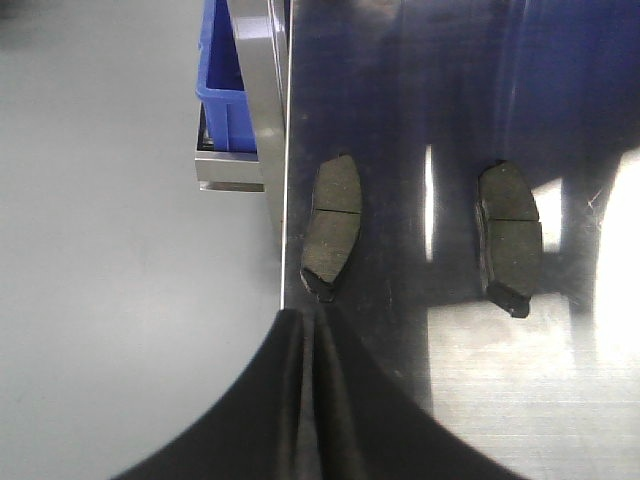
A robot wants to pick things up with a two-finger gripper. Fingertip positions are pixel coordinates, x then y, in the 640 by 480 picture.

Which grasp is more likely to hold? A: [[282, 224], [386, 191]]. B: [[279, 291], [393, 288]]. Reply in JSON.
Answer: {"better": "A", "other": "slips"}

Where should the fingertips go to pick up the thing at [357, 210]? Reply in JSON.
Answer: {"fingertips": [[296, 215], [376, 224]]}

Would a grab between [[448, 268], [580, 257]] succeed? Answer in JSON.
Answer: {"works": true}

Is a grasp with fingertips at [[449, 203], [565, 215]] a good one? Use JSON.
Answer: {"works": true}

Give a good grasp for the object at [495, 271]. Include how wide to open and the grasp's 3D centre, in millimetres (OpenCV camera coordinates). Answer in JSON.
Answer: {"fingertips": [[466, 223], [554, 228]], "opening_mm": 57, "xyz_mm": [136, 5, 335]}

